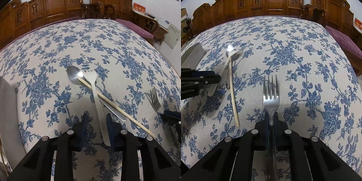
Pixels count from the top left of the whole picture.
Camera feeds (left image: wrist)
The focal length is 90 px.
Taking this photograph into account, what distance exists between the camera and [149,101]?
0.488ft

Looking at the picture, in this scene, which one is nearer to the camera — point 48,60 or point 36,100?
point 36,100

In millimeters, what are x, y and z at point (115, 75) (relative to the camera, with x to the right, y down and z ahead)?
(52, -33, 177)

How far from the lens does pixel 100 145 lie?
0.360 ft

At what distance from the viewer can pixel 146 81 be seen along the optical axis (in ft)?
0.58

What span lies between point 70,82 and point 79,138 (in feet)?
0.38

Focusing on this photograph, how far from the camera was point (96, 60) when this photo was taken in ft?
0.65

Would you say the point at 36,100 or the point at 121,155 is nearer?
the point at 121,155

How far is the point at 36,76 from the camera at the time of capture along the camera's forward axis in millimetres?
167

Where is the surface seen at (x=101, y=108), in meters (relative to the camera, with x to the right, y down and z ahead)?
(0.018, 0.031, 0.139)

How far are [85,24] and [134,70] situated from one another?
343 mm

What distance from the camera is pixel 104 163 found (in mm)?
95

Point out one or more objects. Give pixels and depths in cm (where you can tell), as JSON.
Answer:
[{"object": "chopstick", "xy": [117, 107], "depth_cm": 13.7}, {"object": "grey tray", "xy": [7, 111]}, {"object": "metal spoon", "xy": [73, 75], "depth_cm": 15.5}]

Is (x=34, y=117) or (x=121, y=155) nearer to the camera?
(x=121, y=155)

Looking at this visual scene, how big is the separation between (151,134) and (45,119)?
0.627 ft

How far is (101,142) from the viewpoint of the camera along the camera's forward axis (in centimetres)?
11.2

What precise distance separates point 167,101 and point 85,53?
24.4 centimetres

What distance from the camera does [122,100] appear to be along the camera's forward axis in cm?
14.8
